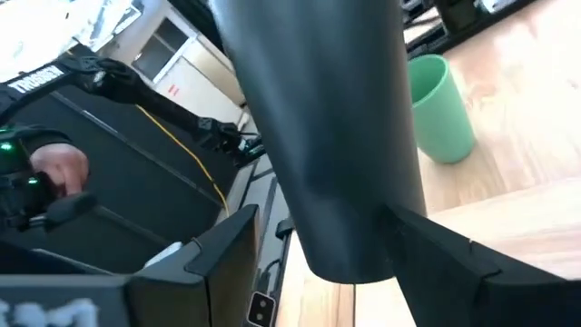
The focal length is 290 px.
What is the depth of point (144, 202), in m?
2.191
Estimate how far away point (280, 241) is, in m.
0.538
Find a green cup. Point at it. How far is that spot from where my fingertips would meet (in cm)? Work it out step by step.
Where the fingertips would meet: at (320, 215), depth: about 10.9 cm
Green cup: at (442, 128), depth: about 33.0 cm
Forward = object depth - fingertip depth = 33.0 - 10.9 = 22.1 cm
Right of the fingertips: about 16.0 cm
Down from the fingertips: about -6.0 cm
Straight-line distance = sqrt(forward^2 + right^2 + down^2) = sqrt(22.1^2 + 16.0^2 + (-6.0)^2) = 27.9 cm
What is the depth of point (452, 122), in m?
0.327
